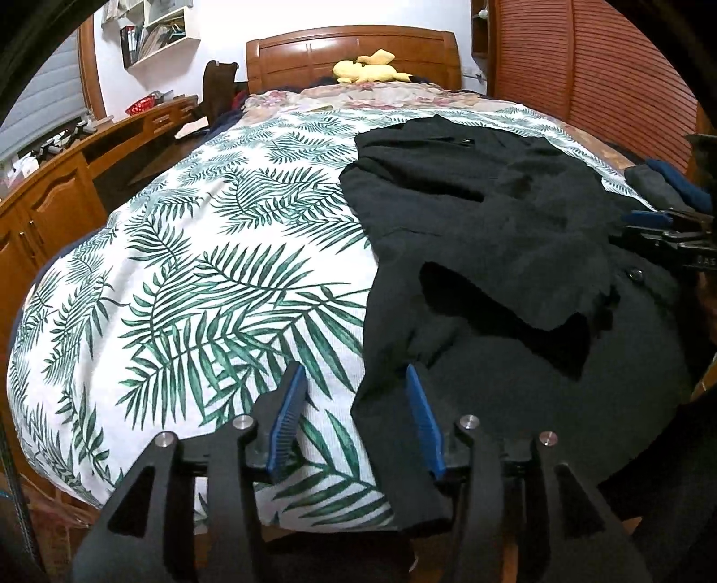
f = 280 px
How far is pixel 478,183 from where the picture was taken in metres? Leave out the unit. 0.257
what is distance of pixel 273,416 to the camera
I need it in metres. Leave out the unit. 0.080
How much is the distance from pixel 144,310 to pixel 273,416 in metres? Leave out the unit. 0.162
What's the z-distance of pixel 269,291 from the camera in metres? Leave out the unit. 0.174
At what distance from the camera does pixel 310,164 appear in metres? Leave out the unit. 0.378
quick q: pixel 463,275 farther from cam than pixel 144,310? no
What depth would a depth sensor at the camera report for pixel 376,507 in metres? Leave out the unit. 0.086
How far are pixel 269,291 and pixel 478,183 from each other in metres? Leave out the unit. 0.237
